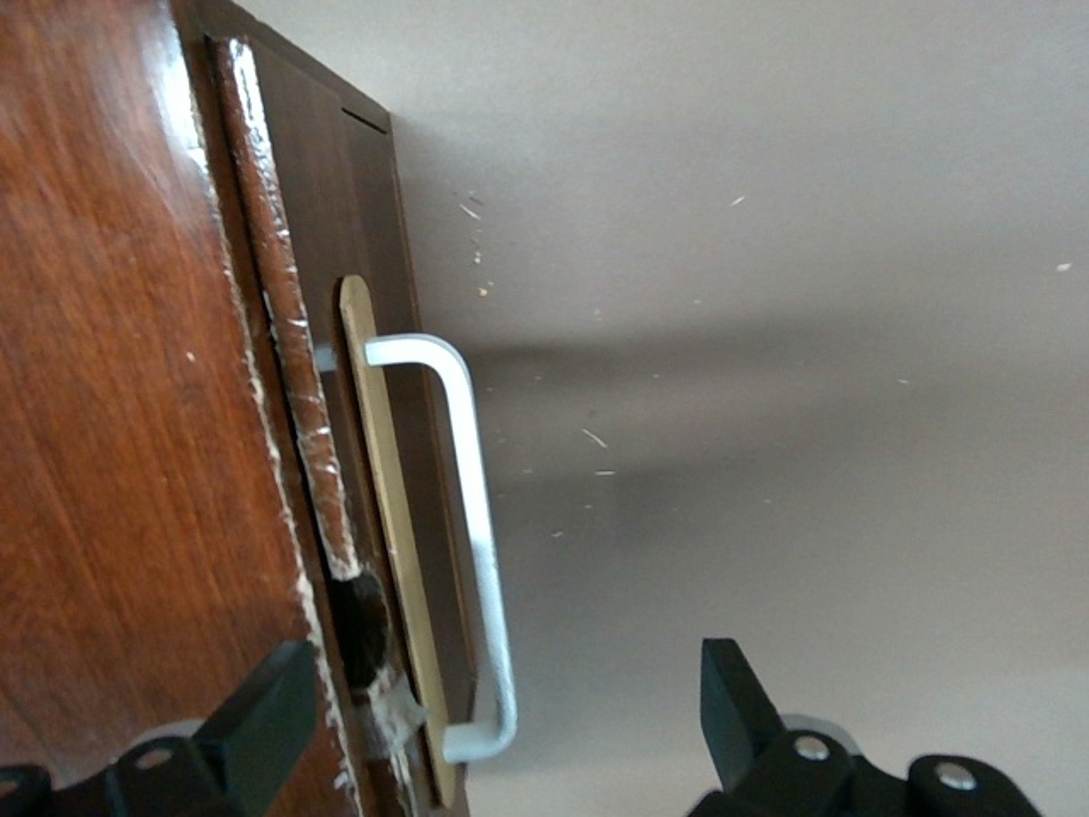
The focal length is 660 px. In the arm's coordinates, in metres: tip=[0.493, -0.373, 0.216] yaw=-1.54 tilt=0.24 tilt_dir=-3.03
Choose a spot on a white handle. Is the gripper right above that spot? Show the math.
White handle: at (482, 739)
Going straight down, the gripper lands at: (523, 400)
Gap right in the image ~ -0.016 m
Gap up in the image ~ -0.084 m
Image right, in the arm's axes = (cos(yaw), sin(yaw)) = (cos(-1.54), sin(-1.54)) = (0.031, -1.000)
Image up, in the arm's axes = (-sin(yaw), cos(yaw)) = (1.000, 0.031)
Move = gap right * image right + gap up * image up = -0.016 * (0.031, -1.000) + (-0.084) * (1.000, 0.031) = (-0.084, 0.013) m
New position = tip + move = (0.493, -0.373) + (-0.084, 0.013) = (0.409, -0.360) m
Length of the move = sqrt((-0.084)**2 + 0.013**2) = 0.085 m
Lined up (within 0.02 m)? 0.085 >= 0.02, so no
